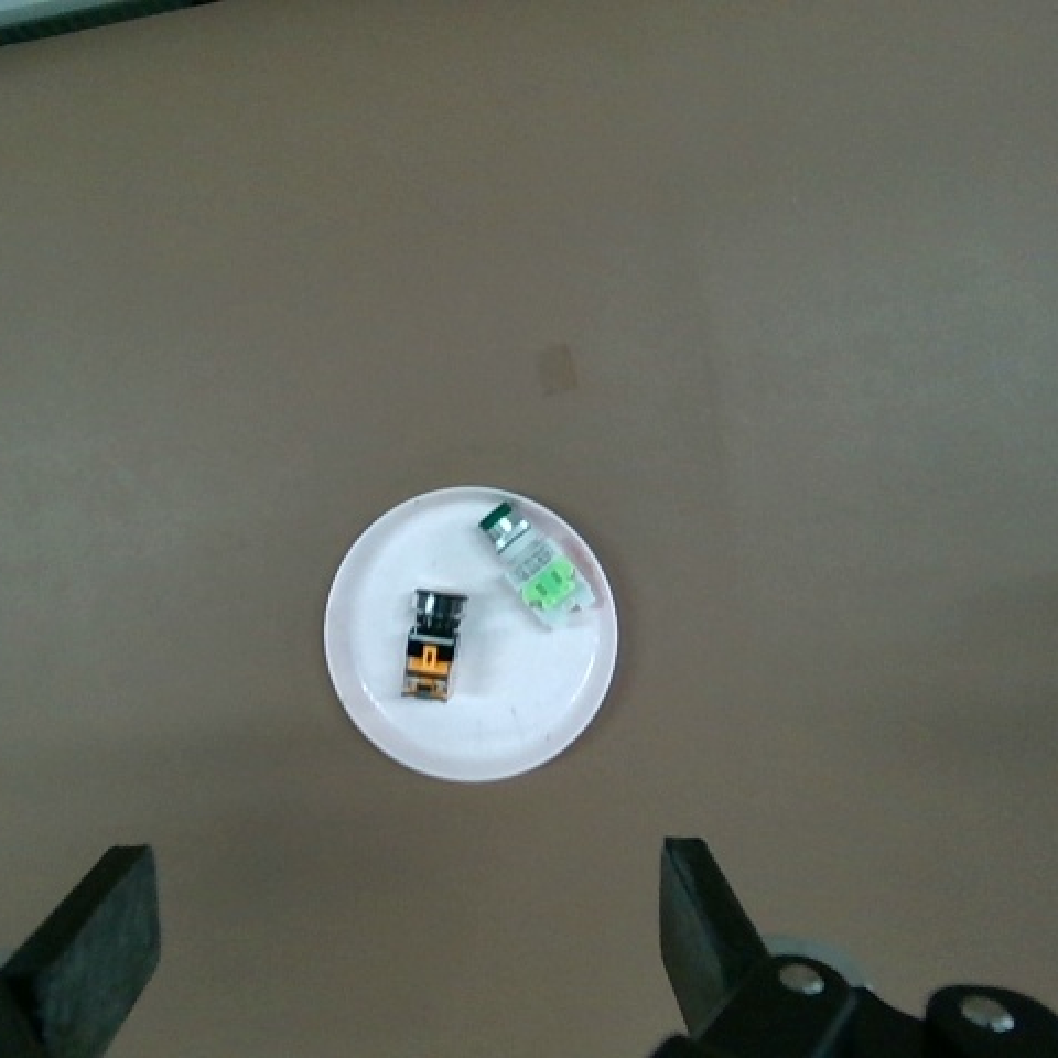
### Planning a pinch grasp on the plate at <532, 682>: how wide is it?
18.4 cm

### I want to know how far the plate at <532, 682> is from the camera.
54.6 cm

